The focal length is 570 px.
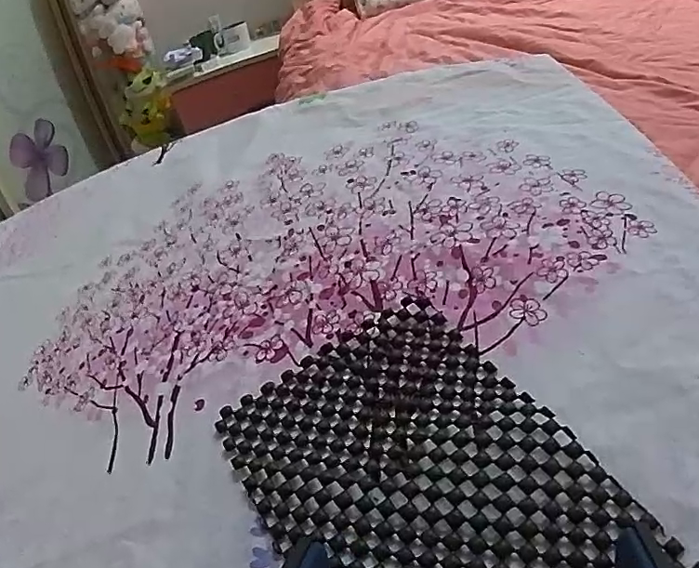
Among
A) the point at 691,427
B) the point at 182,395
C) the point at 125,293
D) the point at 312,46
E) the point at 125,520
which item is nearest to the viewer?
the point at 691,427

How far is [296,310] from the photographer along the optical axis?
200mm

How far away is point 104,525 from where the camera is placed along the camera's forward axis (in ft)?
0.494

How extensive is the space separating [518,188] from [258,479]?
15.3 centimetres

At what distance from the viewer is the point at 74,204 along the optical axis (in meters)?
0.365

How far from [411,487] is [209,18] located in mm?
2233

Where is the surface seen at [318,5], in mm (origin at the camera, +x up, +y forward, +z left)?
(932, 1765, 145)

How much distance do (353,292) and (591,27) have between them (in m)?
1.415

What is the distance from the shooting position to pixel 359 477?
0.140 metres

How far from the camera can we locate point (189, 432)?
169mm

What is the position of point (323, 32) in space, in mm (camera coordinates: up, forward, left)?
(747, 1595, 107)

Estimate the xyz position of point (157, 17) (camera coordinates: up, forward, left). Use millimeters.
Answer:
(1044, 1971, 775)

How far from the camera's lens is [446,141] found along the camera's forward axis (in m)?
0.275

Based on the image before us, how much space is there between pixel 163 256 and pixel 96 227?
0.088m

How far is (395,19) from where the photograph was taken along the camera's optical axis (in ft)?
5.150

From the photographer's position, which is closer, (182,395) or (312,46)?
(182,395)

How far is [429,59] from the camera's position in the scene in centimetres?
122.1

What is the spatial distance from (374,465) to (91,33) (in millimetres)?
2187

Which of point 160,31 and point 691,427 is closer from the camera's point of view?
point 691,427

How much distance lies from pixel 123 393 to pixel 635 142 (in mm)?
240

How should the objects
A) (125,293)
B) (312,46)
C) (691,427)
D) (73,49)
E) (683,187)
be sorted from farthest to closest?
1. (73,49)
2. (312,46)
3. (125,293)
4. (683,187)
5. (691,427)

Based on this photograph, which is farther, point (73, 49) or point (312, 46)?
point (73, 49)

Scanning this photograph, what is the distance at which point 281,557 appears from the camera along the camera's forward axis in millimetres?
128
